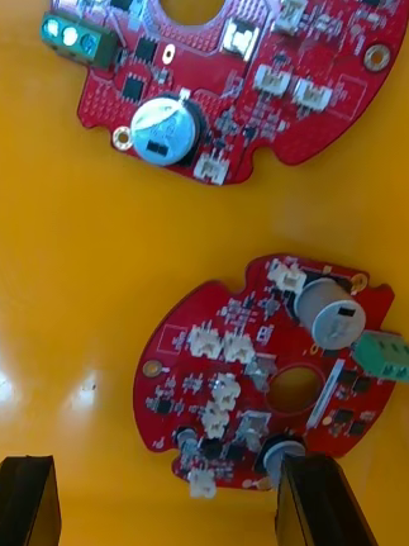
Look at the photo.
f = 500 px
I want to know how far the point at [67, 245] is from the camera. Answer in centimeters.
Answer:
~15.5 centimeters
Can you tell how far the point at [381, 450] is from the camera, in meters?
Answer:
~0.191 meters
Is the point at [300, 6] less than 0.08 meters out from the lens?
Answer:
No
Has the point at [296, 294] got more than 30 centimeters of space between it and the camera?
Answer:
No
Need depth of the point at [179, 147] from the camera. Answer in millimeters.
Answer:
~119 millimeters
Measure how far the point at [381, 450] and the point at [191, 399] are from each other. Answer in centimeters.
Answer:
~7.8 centimeters
